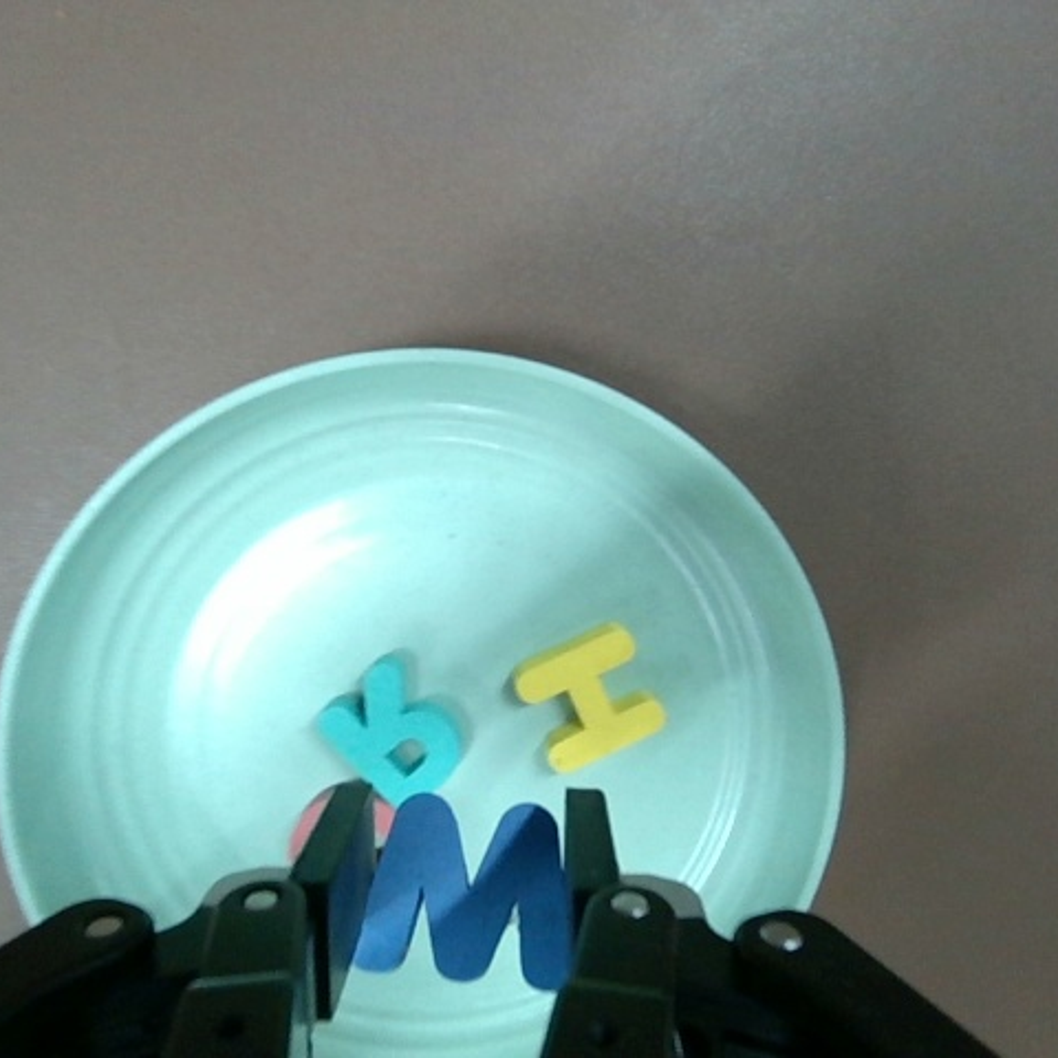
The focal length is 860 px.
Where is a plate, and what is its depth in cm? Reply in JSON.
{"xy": [452, 508], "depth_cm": 21.7}
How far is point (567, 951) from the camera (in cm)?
13.9
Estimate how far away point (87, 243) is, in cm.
20.8
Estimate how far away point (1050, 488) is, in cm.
23.5
